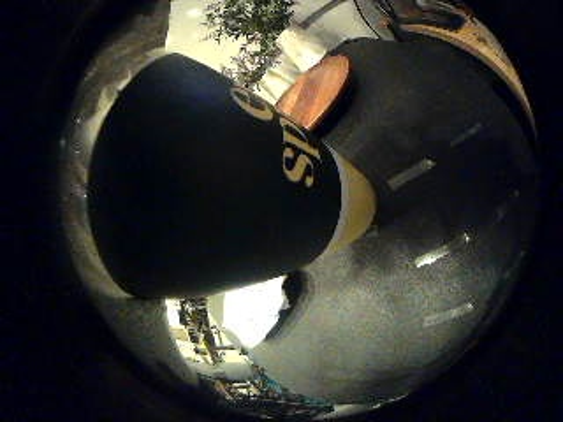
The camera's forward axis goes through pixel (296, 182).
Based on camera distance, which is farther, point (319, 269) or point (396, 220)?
point (319, 269)

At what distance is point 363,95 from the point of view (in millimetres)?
176

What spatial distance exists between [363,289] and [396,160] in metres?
0.13

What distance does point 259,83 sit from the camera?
327 millimetres

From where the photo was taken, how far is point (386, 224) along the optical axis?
4.07 inches

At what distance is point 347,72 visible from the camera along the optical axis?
156 mm

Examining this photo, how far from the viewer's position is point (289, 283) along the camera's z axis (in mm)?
154

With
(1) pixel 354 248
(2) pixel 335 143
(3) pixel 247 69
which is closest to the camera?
(1) pixel 354 248

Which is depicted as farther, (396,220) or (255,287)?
(255,287)

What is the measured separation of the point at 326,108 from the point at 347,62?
0.352ft

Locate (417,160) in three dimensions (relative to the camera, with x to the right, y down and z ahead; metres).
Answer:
(0.113, -0.017, 0.098)

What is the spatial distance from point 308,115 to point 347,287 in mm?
235

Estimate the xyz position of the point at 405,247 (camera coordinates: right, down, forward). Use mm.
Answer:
(89, 58, 83)

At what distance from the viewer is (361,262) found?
105 millimetres

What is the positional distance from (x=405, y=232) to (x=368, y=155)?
0.301ft

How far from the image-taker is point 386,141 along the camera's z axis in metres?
0.13

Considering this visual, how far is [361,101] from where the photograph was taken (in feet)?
0.58

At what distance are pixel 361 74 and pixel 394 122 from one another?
14.9 centimetres

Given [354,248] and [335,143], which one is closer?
[354,248]

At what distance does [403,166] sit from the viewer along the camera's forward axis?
10.8 centimetres

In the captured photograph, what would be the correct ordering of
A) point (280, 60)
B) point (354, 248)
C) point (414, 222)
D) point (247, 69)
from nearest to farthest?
1. point (414, 222)
2. point (354, 248)
3. point (247, 69)
4. point (280, 60)

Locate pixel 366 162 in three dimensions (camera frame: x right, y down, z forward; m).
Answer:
(0.077, -0.018, 0.141)

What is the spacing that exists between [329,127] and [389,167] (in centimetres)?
12.5
